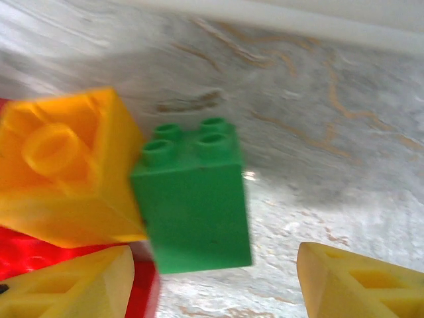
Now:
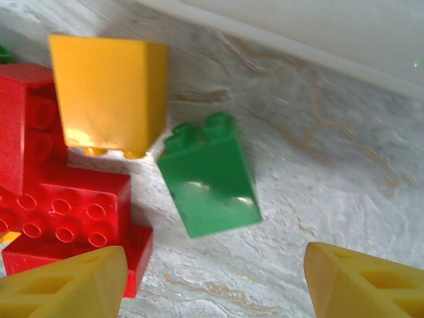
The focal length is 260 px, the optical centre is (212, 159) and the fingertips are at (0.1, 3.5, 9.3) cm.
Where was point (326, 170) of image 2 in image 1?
[356, 170]
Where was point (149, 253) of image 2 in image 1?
[158, 288]
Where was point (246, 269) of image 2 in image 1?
[271, 290]
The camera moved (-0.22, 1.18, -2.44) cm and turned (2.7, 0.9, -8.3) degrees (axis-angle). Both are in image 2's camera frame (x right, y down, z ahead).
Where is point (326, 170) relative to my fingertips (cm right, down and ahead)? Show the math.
Same point in image 1: (356, 170)
Lens distortion: small
With the camera's turn undone = (356, 170) rotated by (-2.7, -0.9, 8.3) degrees = (347, 202)
Parallax in y = 202 - 170 = 32 px
Pixels from centre = 202 - 159 = 43 px
Depth = (focal length * move down - pixels from centre * move ahead) / parallax = (260 * 1.18 - 43 * (-2.44)) / 32 = (306.8 - (-104.92)) / 32 = 411.72 / 32 = 12.9 cm
Right of the camera = (x - centre x) * depth / focal length = (326 - 212) * 12.9 / 260 = 5.7 cm
Down from the camera = (y - centre y) * depth / focal length = (170 - 159) * 12.9 / 260 = 0.5 cm
From the fingertips = (right, down, depth) - fingertips = (5.7, 0.5, 12.9) - (0.1, 3.5, 9.3) = (5.6, -3.0, 3.6) cm
Between the fingers? no
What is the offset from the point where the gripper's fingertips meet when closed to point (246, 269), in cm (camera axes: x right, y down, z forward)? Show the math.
Same point in image 1: (271, 290)
Lens distortion: small
With the camera's turn undone = (271, 290) rotated by (-2.7, -0.9, 8.3) degrees = (247, 312)
Parallax in y = 312 - 269 = 43 px
Pixels from centre = 312 - 159 = 153 px
Depth = (focal length * move down - pixels from centre * move ahead) / parallax = (260 * 1.18 - 153 * (-2.44)) / 43 = (306.8 - (-373.32)) / 43 = 680.12 / 43 = 15.8 cm
Right of the camera = (x - centre x) * depth / focal length = (246 - 212) * 15.8 / 260 = 2.1 cm
Down from the camera = (y - centre y) * depth / focal length = (269 - 159) * 15.8 / 260 = 6.7 cm
From the fingertips = (right, down, depth) - fingertips = (2.1, 6.7, 15.8) - (0.1, 3.5, 9.3) = (2.0, 3.2, 6.5) cm
Between the fingers? no
